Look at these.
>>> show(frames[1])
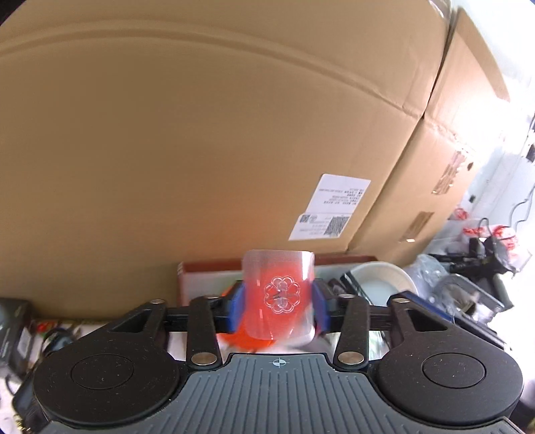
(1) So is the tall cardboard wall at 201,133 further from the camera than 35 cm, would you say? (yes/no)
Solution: no
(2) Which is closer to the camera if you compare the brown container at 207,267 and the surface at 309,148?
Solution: surface at 309,148
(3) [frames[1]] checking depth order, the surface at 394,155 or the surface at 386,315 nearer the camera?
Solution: surface at 386,315
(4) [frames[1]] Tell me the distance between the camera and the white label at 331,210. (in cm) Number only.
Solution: 29
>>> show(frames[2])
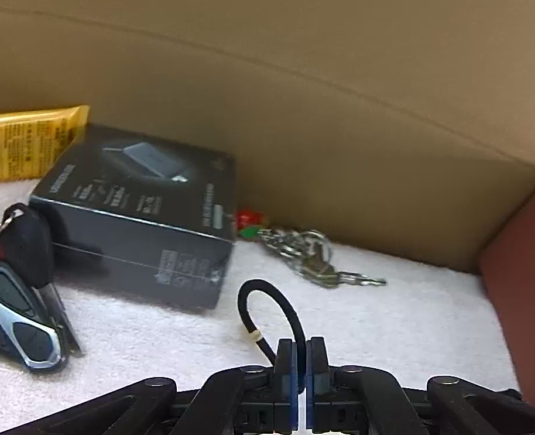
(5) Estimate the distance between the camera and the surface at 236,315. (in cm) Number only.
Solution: 23
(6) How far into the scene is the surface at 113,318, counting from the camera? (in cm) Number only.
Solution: 20
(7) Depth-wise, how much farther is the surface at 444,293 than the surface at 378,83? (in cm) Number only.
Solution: 6
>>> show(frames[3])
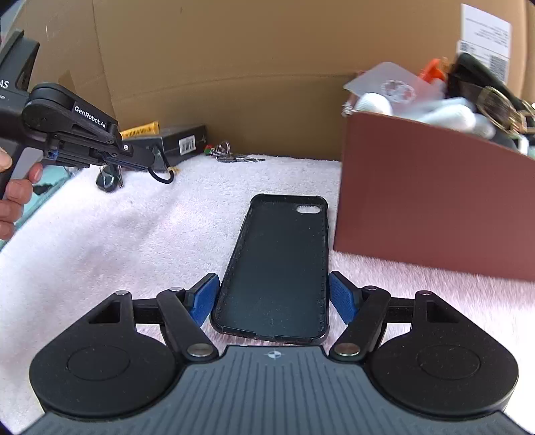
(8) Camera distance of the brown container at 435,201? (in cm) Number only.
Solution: 13
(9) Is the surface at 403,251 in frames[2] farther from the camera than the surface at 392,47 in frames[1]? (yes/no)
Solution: yes
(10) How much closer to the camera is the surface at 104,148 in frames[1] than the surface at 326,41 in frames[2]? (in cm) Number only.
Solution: 8
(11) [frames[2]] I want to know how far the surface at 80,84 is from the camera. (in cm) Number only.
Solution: 23
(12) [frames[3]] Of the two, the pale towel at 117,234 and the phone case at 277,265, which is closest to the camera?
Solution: phone case
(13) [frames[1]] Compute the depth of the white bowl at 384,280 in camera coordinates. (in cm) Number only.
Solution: 32
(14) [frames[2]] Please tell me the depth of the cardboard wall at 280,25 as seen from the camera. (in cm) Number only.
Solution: 22
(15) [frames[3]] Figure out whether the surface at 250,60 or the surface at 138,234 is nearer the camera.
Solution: surface at 138,234
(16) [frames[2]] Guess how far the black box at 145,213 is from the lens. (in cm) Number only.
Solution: 19
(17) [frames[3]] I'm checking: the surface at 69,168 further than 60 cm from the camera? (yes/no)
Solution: no
